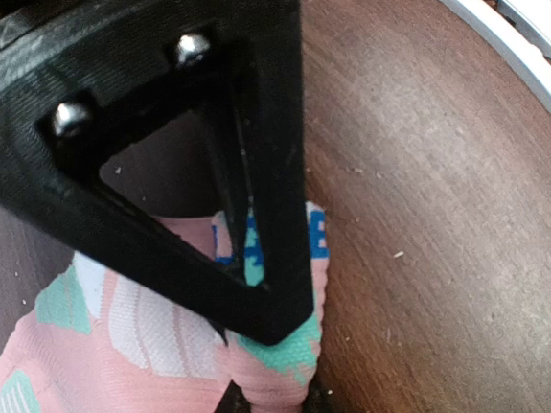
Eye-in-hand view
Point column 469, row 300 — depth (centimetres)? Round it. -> Estimated at 8 centimetres.
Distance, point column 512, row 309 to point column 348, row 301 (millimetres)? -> About 53 millimetres.
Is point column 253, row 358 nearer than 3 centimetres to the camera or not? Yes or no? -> No
